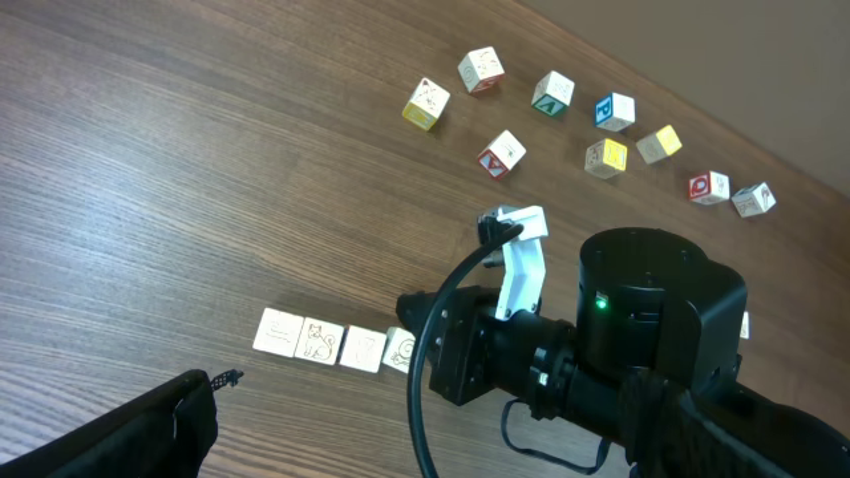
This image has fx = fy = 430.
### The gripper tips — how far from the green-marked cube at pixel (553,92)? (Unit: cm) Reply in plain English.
Measured at the fingertips, my distance to the green-marked cube at pixel (553,92) is 41.6 cm.

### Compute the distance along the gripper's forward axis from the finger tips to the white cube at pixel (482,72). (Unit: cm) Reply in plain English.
Projected onto the approach axis, the distance from the fingertips to the white cube at pixel (482,72) comes to 37.5 cm.

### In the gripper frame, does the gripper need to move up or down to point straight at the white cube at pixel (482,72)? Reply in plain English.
In the gripper's own frame, the vertical direction toward the white cube at pixel (482,72) is up.

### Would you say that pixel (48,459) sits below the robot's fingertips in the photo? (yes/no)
Yes.

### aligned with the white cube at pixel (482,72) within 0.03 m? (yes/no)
no

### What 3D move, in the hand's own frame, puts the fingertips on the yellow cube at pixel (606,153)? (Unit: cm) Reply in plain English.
Measured from the fingertips in gripper coordinates, the yellow cube at pixel (606,153) lies 18.9 cm to the right, 4.5 cm down and 37.6 cm forward.

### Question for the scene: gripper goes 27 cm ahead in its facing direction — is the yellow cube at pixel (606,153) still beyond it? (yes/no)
yes

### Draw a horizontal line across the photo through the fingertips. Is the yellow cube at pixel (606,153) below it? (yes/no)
No.

